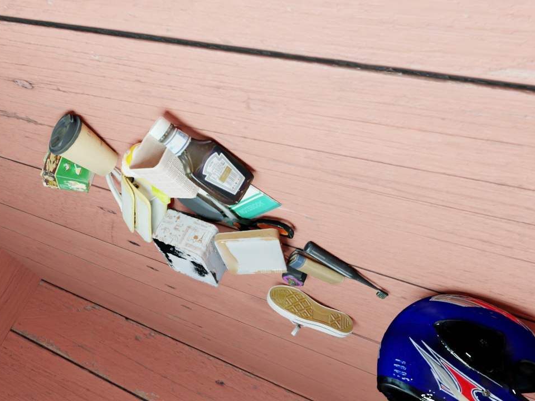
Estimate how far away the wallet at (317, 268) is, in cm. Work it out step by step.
Edge pixels: (290, 254), (339, 283)
Actual span across the view ≈ 12.6 cm
Span in pixels = √((339 - 290)² + (283 - 254)²) = 57 px
Focal length ≈ 510 px
Distance = focal length × actual span / span in pixels = 510 × 12.6 / 57 = 112.7 cm
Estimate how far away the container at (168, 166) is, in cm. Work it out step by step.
Edge pixels: (135, 149), (196, 195)
Actual span across the view ≈ 14.1 cm
Span in pixels = √((196 - 135)² + (195 - 149)²) = 76 px
Distance = focal length × actual span / span in pixels = 510 × 14.1 / 76 = 94.6 cm
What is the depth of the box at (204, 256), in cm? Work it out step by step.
Edge pixels: (152, 240), (285, 266)
Actual span across the view ≈ 29.1 cm
Span in pixels = √((285 - 152)² + (266 - 240)²) = 136 px
Distance = focal length × actual span / span in pixels = 510 × 29.1 / 136 = 109.1 cm
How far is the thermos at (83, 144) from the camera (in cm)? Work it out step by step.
Edge pixels: (52, 130), (117, 160)
Actual span across the view ≈ 15.0 cm
Span in pixels = √((117 - 52)² + (160 - 130)²) = 72 px
Distance = focal length × actual span / span in pixels = 510 × 15.0 / 72 = 106.2 cm
